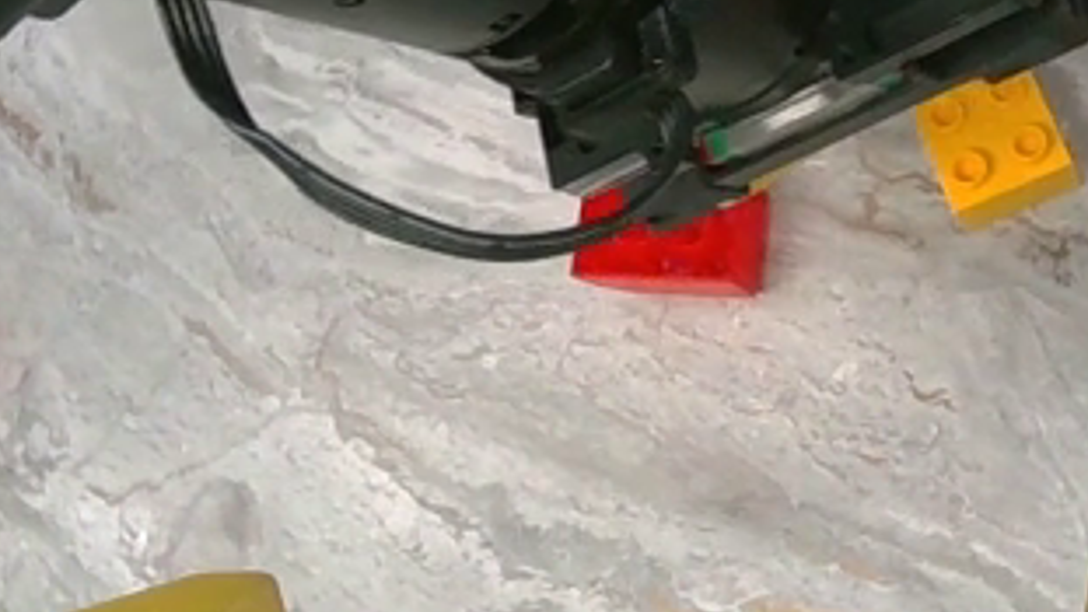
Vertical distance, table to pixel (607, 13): 19 cm
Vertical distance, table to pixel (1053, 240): 0 cm
